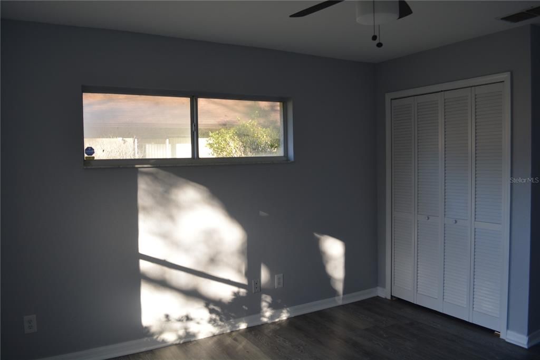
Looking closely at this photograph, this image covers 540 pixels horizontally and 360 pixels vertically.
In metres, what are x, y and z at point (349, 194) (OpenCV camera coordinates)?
(0.79, 0.14, 4.38)

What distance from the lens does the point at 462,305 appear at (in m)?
3.78

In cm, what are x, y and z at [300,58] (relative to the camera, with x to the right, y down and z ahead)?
(28, -110, 403)

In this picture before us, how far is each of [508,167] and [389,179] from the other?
1.22 meters

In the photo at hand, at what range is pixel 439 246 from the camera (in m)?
3.94

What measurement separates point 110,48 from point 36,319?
6.32ft

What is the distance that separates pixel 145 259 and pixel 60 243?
0.60 meters

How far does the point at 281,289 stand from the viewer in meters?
3.98

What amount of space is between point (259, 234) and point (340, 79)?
1.69 m

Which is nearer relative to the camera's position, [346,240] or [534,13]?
[534,13]

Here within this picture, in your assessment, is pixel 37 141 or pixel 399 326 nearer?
pixel 37 141

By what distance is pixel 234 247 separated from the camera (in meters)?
3.71

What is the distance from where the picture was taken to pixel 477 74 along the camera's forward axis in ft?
11.7

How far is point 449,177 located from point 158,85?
99.9 inches

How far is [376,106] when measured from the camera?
14.9 ft

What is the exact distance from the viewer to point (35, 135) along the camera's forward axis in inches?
116

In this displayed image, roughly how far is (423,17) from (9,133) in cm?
285

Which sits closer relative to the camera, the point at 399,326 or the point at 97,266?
the point at 97,266

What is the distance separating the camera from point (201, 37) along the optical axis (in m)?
3.41

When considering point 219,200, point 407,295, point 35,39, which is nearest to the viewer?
point 35,39

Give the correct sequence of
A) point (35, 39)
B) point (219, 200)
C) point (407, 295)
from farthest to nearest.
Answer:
point (407, 295), point (219, 200), point (35, 39)

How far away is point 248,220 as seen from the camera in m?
3.77

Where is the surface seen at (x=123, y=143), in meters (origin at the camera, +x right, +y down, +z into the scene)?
(-1.09, -0.27, 3.31)
